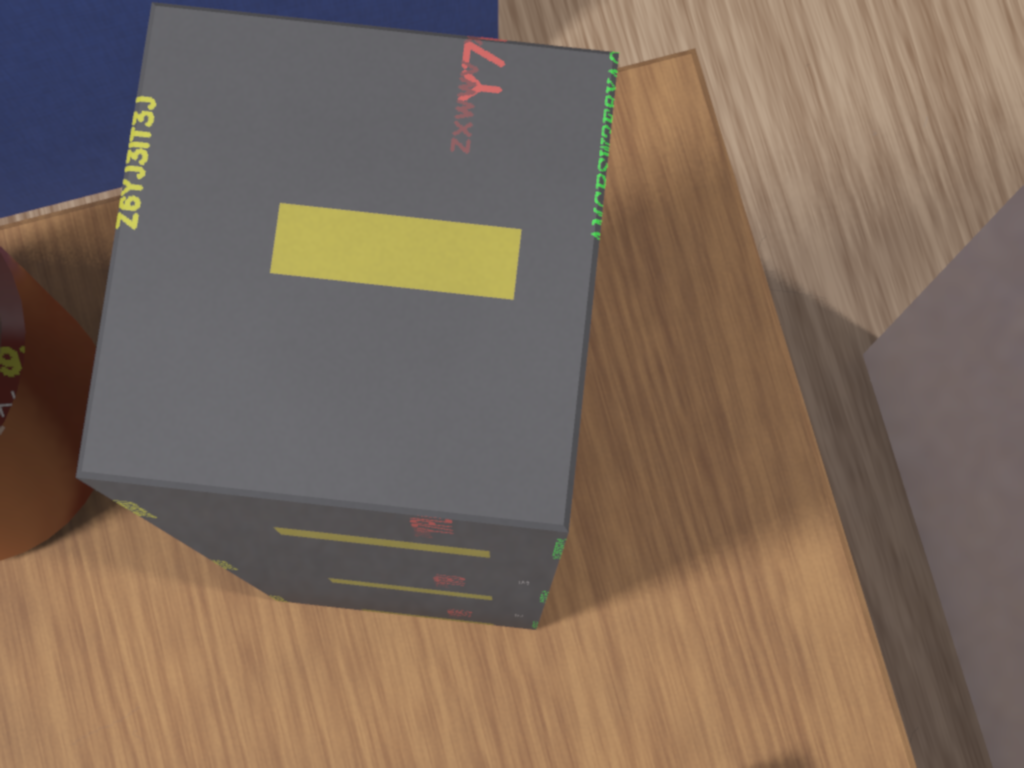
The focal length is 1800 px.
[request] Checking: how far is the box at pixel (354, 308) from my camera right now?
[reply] That's 9.4 inches.
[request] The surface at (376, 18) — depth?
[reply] The depth is 39.7 inches.
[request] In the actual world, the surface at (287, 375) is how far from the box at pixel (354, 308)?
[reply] 0.5 inches or so.
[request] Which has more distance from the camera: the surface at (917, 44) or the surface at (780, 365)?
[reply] The surface at (917, 44) is the more distant one.
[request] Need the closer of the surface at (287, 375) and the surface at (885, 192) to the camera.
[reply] I'd say the surface at (287, 375).
